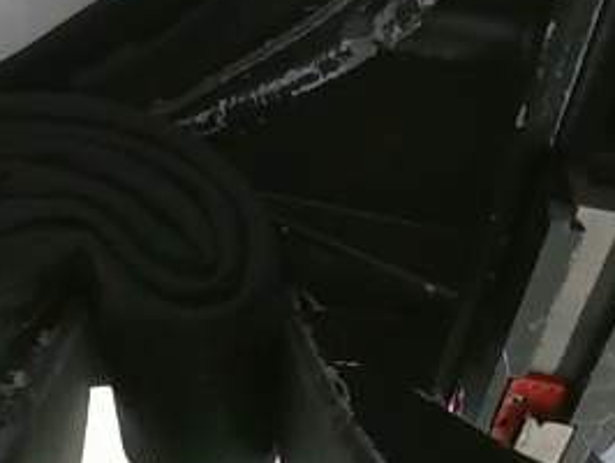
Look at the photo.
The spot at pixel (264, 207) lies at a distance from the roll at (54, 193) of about 1.3 inches.
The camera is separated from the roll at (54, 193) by 5.5 inches.
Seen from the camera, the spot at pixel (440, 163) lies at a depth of 5.5 inches.
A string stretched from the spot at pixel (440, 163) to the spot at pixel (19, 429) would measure 3.0 inches.
